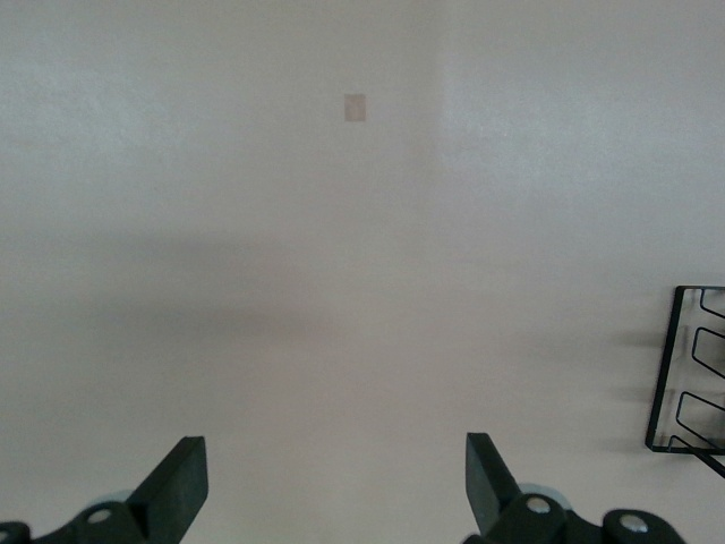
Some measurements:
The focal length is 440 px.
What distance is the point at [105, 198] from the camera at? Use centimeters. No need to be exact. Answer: About 52 cm
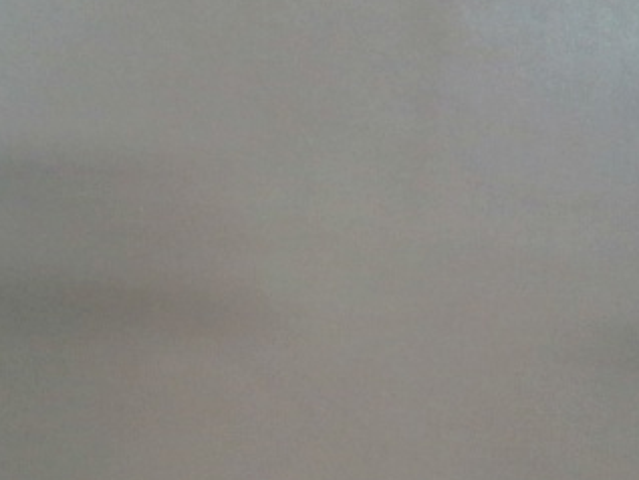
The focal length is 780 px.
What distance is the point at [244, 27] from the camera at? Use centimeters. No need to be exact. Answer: About 51 cm
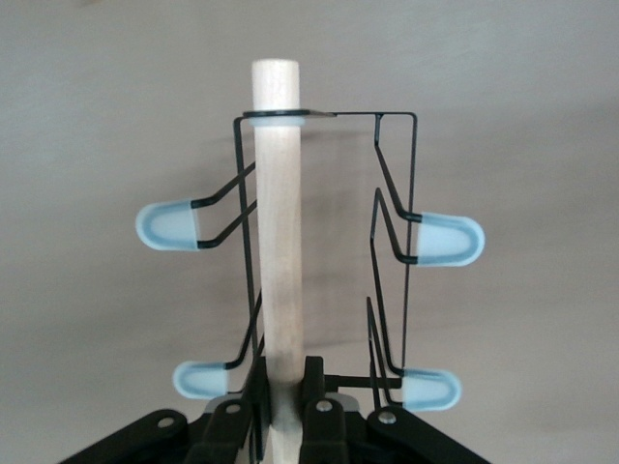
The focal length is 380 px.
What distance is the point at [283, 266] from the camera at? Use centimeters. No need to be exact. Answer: About 12 cm
